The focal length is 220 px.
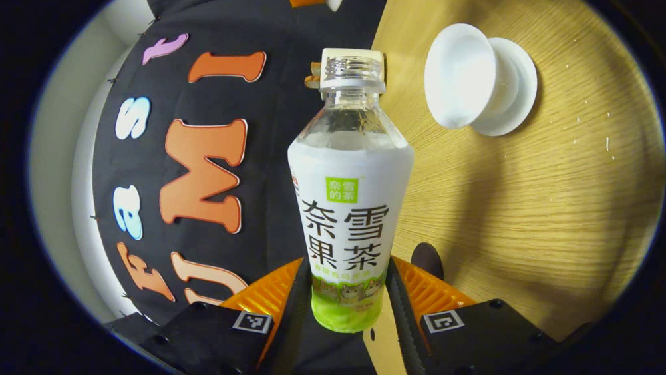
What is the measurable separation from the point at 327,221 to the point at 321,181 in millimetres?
21

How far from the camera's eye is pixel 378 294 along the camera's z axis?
0.120 metres

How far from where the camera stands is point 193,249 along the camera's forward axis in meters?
0.462

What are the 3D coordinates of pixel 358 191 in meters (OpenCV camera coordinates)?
(0.010, 0.002, 0.080)

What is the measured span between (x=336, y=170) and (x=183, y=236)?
1.905 feet

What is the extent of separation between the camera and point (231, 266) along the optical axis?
465 millimetres

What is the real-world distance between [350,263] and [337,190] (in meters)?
0.046

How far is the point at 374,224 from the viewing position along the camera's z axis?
0.293 ft

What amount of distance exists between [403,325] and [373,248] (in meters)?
0.047

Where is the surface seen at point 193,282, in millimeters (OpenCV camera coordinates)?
(-421, 329, 477)

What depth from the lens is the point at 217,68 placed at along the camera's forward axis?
1.365 feet

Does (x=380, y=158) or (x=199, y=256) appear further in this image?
(x=199, y=256)

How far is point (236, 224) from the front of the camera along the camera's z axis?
1.530 ft

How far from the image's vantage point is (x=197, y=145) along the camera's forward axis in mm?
457

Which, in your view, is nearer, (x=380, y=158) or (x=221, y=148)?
(x=380, y=158)

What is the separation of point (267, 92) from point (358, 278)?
516mm

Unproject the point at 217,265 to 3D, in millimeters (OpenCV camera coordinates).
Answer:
(-302, 235, 465)

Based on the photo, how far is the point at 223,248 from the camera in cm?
46.1

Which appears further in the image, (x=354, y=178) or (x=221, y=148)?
(x=221, y=148)

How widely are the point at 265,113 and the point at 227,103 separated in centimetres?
11.6

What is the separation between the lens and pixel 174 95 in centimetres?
44.1
